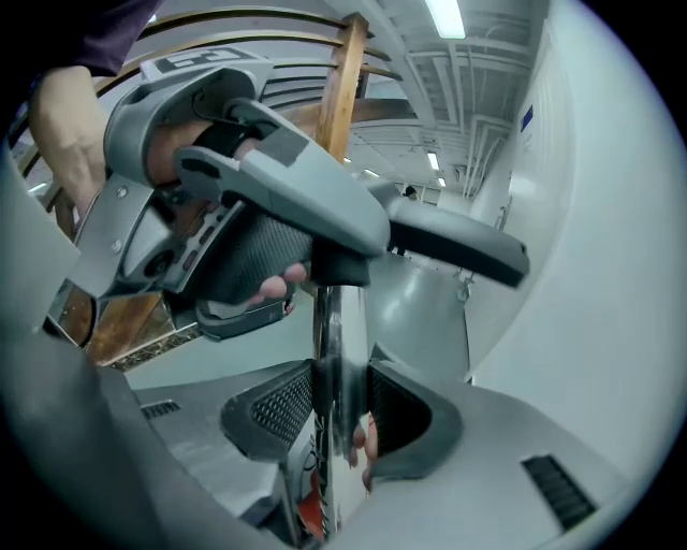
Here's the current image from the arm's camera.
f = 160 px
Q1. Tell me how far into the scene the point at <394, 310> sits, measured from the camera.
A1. 134.5 centimeters

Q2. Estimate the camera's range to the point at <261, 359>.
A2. 78.4 centimeters

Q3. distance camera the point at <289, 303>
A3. 116.5 centimeters

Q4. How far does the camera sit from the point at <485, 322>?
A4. 80.7 centimeters

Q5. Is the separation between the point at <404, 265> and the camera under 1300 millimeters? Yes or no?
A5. No

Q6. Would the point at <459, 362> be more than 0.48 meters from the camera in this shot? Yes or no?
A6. Yes

